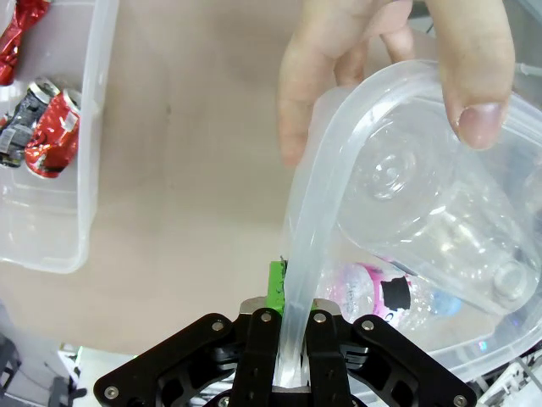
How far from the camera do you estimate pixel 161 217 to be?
372 millimetres

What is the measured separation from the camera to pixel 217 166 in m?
0.356

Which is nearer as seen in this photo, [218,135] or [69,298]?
[218,135]

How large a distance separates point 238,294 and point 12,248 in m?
0.323

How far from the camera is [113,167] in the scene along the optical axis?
0.335m

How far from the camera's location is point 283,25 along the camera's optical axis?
11.71 inches

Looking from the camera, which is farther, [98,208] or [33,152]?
[98,208]

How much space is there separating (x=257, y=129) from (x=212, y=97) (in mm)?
64

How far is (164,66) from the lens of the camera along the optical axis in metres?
0.298

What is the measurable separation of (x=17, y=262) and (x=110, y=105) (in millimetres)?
210

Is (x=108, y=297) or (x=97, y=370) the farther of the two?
(x=97, y=370)

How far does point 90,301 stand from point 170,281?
0.148m

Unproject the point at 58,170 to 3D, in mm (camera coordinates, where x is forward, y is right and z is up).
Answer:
(293, -245, 44)

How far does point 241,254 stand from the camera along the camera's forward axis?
41.5 centimetres

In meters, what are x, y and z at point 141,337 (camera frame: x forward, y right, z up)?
(0.457, -0.218, -0.218)

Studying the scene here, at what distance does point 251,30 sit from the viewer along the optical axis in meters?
0.296

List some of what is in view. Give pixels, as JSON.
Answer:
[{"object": "bottle", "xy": [432, 212]}]

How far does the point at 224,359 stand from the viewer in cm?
10.0
